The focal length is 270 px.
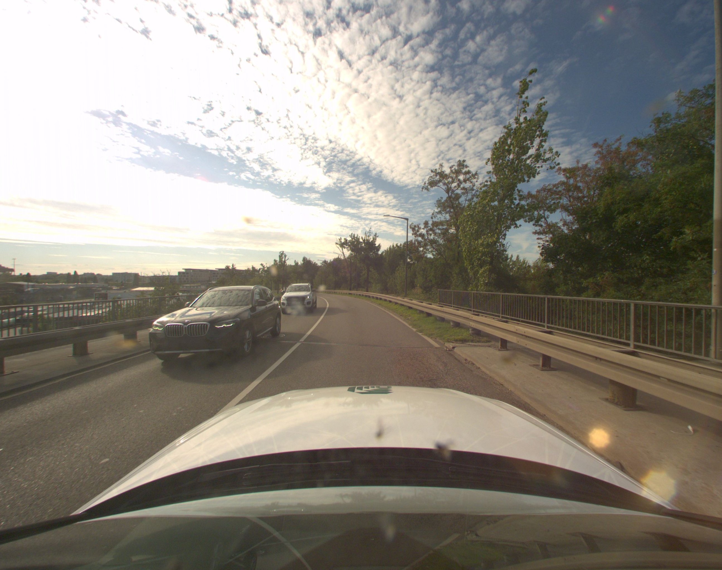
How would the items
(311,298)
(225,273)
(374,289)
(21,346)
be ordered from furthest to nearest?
1. (225,273)
2. (374,289)
3. (311,298)
4. (21,346)

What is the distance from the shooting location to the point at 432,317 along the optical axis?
1005cm

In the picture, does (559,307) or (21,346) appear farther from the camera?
(559,307)

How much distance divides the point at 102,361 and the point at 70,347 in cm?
204

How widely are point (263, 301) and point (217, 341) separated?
1838 millimetres

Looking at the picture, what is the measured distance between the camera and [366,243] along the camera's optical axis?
34128 millimetres

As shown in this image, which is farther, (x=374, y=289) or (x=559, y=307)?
(x=374, y=289)

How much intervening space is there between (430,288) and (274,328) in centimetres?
1855

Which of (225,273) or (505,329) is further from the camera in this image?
(225,273)

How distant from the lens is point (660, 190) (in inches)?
279

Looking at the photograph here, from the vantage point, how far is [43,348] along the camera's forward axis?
5114 mm

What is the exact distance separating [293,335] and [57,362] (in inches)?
202

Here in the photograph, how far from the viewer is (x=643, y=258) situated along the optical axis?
895cm

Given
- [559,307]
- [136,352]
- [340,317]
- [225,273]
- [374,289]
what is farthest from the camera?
[225,273]

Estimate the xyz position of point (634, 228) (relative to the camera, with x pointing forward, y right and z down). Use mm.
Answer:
(9883, 9809, -1998)

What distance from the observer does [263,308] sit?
7531 millimetres

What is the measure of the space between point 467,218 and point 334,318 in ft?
26.0

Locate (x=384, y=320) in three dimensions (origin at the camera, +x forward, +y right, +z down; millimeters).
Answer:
(11593, 786, 1569)

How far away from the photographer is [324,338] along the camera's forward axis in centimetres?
813

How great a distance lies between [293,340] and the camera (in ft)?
26.0

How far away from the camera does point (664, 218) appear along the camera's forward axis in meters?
8.57

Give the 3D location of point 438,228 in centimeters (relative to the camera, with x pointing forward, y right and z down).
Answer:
(2033, 546, -410)

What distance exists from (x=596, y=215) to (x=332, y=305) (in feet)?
56.8
